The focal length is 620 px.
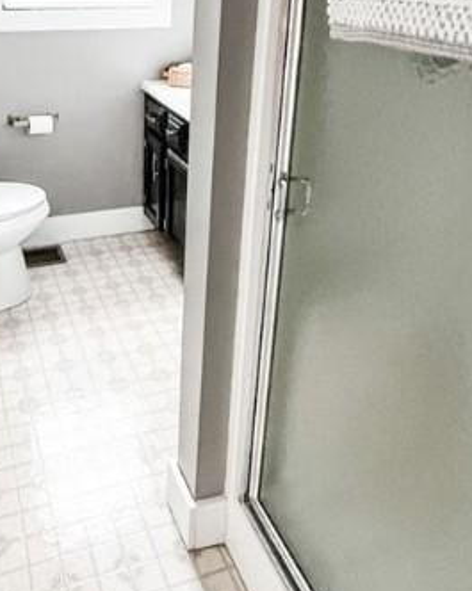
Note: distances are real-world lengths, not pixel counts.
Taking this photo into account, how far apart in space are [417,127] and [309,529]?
866 mm

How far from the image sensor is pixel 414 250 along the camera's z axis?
95 centimetres

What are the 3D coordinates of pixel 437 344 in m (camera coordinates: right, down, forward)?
(0.27, 0.06, 0.93)

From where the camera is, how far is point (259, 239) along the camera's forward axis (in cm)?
128

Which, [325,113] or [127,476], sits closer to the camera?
[325,113]

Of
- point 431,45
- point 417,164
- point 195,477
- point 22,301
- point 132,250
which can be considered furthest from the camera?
point 132,250

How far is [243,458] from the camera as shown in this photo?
1544mm

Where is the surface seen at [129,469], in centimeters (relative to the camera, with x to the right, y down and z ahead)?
(-32, 50, 186)

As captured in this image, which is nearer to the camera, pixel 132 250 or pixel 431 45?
pixel 431 45

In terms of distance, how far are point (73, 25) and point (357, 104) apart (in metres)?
2.02

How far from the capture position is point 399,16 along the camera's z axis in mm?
785

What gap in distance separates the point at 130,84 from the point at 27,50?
518 millimetres

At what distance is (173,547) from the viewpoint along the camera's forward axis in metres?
1.66

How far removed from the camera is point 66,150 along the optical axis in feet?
9.28

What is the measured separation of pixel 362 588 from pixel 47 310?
1.72 metres

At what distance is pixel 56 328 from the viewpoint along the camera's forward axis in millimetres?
2428

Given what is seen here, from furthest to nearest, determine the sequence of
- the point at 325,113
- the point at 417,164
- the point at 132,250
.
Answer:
the point at 132,250 > the point at 325,113 > the point at 417,164

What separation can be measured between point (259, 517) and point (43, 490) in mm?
629

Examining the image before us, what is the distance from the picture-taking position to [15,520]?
167cm

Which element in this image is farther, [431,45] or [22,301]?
[22,301]

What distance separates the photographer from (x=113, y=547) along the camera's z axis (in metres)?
1.64

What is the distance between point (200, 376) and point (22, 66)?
6.09 feet

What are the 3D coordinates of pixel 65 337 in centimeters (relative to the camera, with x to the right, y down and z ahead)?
(-68, 15, 238)
